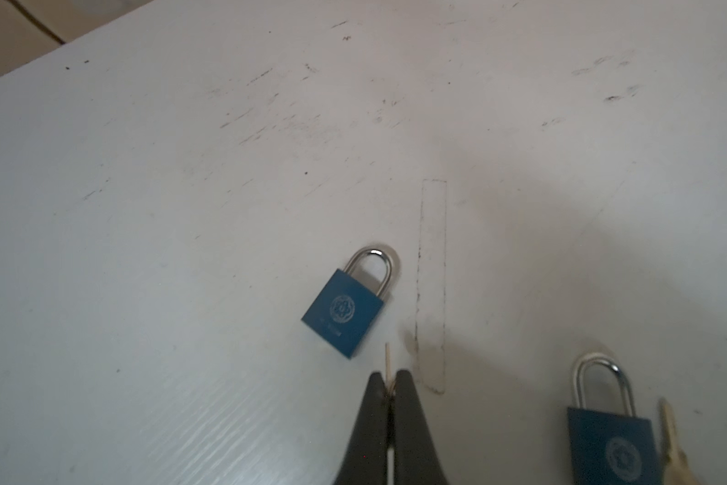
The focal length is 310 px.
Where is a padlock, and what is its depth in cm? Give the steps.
Location: (614, 455)
Edges: (568, 429), (650, 421)
Size in the image = √((650 − 568)² + (429 − 421)²) = 82 px
Physical size ≈ 2.6 cm
Depth = focal length × physical size / size in the image = 310 × 2.6 / 82 = 9.8 cm
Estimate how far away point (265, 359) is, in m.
0.126
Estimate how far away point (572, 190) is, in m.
0.150
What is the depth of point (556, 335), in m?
0.121
